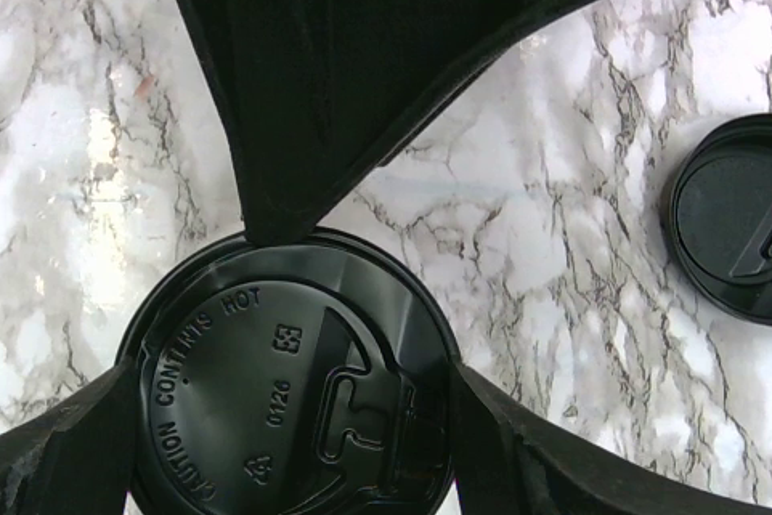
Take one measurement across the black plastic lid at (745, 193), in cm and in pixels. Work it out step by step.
True size ≈ 8.7 cm
Edge pixels: (745, 117), (745, 318)
Size in pixels = 318 − 117 = 201 px
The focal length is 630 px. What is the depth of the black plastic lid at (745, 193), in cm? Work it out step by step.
Depth = focal length × true size ÷ size in pixels = 630 × 8.7 ÷ 201 = 27.3 cm
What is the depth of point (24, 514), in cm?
8.9
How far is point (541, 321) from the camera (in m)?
0.27
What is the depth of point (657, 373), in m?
0.28
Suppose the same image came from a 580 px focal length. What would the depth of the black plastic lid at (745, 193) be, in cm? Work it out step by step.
Depth = focal length × true size ÷ size in pixels = 580 × 8.7 ÷ 201 = 25.1 cm
